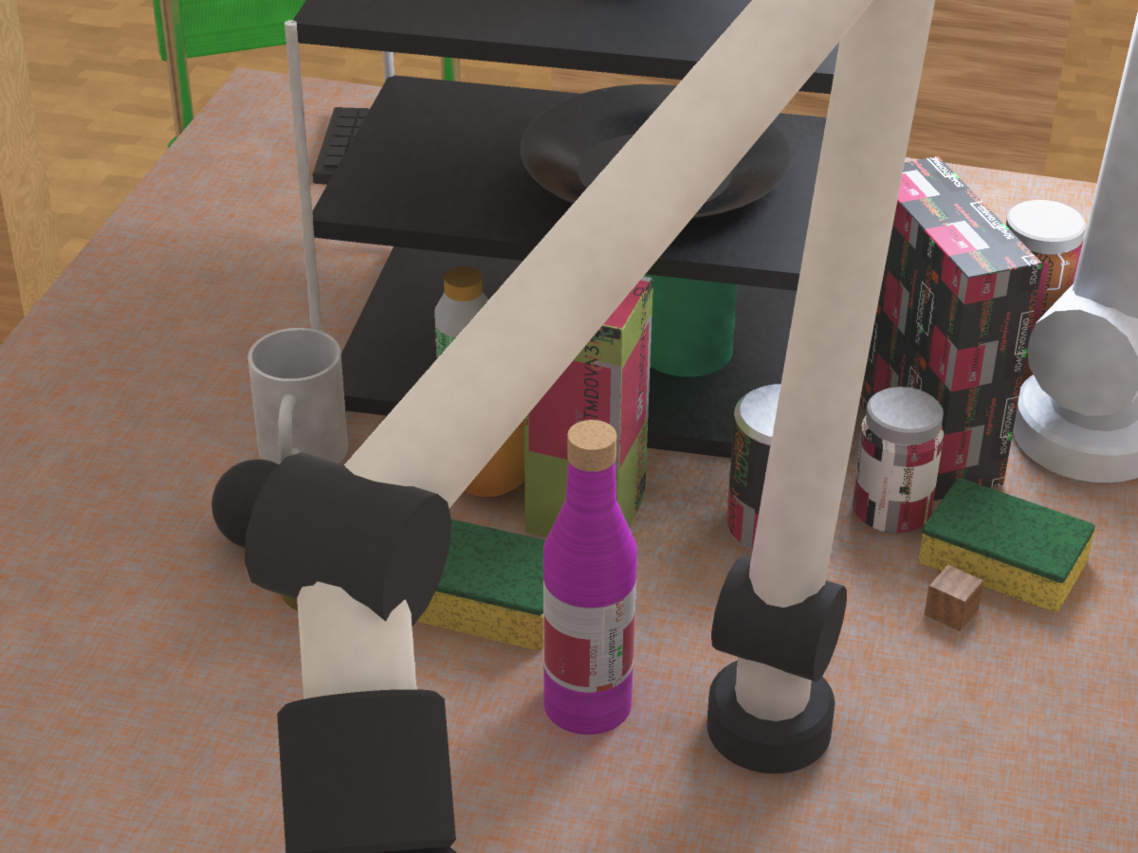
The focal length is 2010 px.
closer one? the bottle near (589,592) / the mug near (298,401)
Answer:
The bottle.
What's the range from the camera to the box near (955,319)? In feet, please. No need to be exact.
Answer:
5ft.
